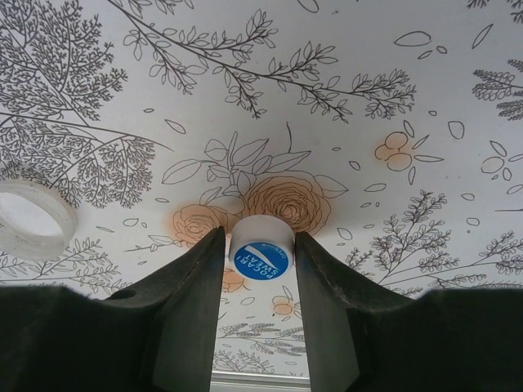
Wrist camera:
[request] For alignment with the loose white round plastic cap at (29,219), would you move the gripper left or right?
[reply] left
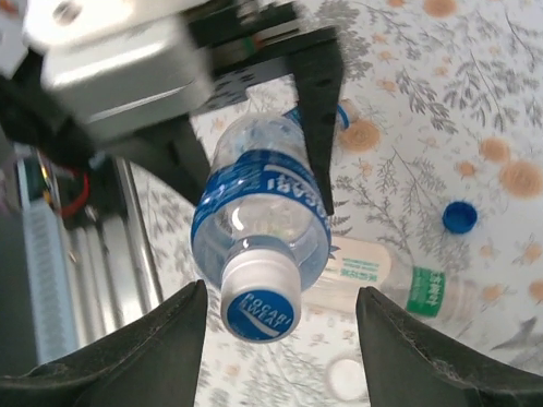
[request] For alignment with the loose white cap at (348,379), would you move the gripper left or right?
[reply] right
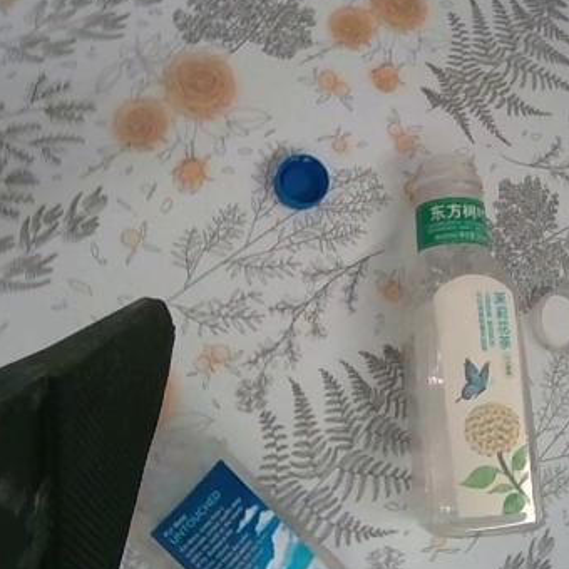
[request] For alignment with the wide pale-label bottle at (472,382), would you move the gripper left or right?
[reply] right
